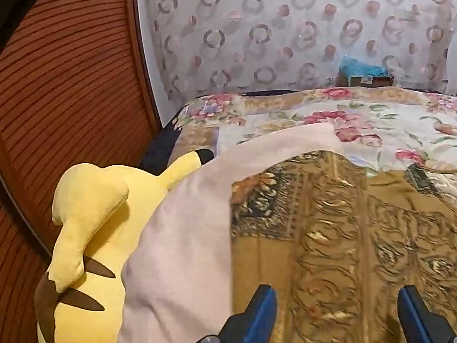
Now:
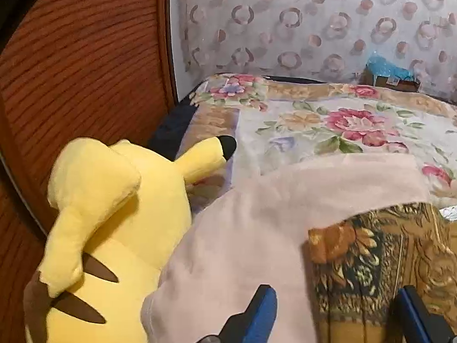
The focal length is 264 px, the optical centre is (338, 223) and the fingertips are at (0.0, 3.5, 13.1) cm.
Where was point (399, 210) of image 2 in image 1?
[300, 158]
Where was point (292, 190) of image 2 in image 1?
[226, 162]
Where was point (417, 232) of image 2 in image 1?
[313, 171]
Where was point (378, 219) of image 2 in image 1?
[281, 167]
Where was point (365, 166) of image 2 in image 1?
[284, 135]
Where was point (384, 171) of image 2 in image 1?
[299, 135]
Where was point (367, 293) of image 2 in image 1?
[262, 214]
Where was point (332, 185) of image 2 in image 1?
[253, 152]
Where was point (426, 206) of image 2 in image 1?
[327, 153]
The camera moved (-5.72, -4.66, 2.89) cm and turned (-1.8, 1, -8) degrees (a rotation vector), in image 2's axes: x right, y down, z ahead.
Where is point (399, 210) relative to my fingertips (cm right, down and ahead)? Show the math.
Match in image 1: (300, 158)
Lens distortion: small
Without the rotation = (300, 158) rotated by (1.8, -1, 8) degrees = (305, 144)
Shift in x = 305 - 399 = -94 px
Pixels from centre = 305 - 338 = -33 px
Depth = (focal length * move right - pixels from centre * move ahead) / shift = (264 * (-5.72) - (-33) * 2.89) / (-94) = (-1510.08 - (-95.37)) / (-94) = -1414.71 / (-94) = 15.1 cm
Right of the camera = (x - centre x) * depth / focal length = (399 - 338) * 15.1 / 264 = 3.5 cm
Down from the camera = (y - centre y) * depth / focal length = (210 - 223) * 15.1 / 264 = -0.7 cm
Offset = (right, down, depth) - fingertips = (3.5, -0.7, 15.1) - (0.0, 3.5, 13.1) = (3.5, -4.2, 2.0) cm
Would closing now pinch that exact spot? no
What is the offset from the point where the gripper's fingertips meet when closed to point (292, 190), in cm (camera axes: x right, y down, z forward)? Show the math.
Match in image 1: (226, 162)
Lens distortion: too large to triangulate
Estimated depth ≈ 16.6 cm
Right of the camera = (x - centre x) * depth / focal length = (292 - 338) * 16.6 / 264 = -2.9 cm
Down from the camera = (y - centre y) * depth / focal length = (190 - 223) * 16.6 / 264 = -2.1 cm
Offset = (right, down, depth) - fingertips = (-2.9, -2.1, 16.6) - (0.0, 3.5, 13.1) = (-2.9, -5.6, 3.5) cm
Would closing now pinch that exact spot? no
